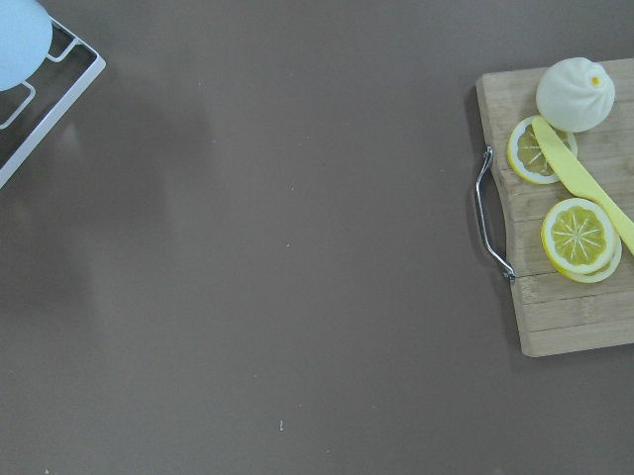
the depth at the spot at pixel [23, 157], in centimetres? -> approximately 37.8 centimetres
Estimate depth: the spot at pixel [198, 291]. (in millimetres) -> approximately 370 millimetres
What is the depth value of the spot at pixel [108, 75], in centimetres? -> approximately 39.1 centimetres
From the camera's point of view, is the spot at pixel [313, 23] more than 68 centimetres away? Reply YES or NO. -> NO
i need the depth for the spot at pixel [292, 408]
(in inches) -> approximately 14.2 inches
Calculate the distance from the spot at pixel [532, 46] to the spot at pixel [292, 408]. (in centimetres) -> approximately 37.2 centimetres
